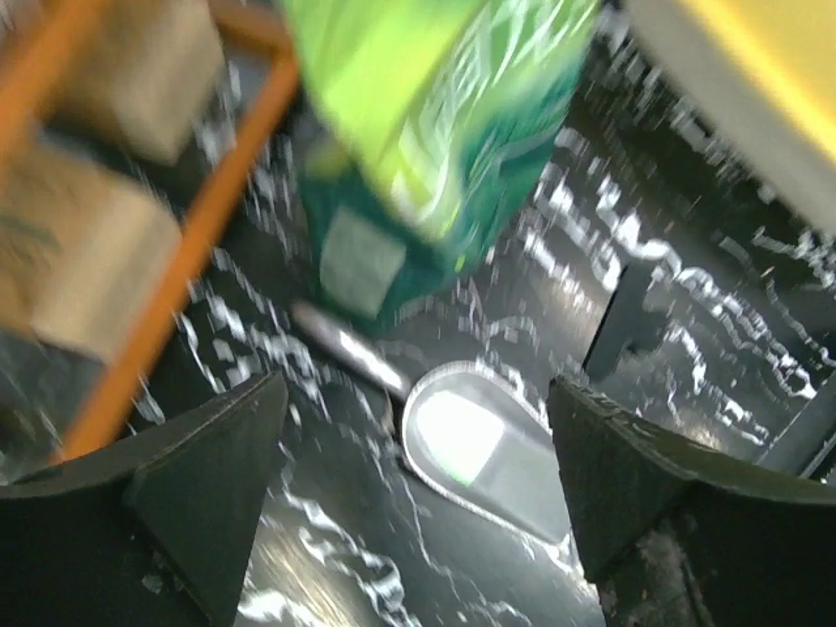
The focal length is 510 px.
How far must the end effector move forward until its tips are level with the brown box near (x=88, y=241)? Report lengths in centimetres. About 14 cm along the axis.
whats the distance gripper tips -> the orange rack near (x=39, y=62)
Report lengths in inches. It measures 9 in.
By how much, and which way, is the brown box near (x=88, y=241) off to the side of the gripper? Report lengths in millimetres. Maybe 192 mm left.
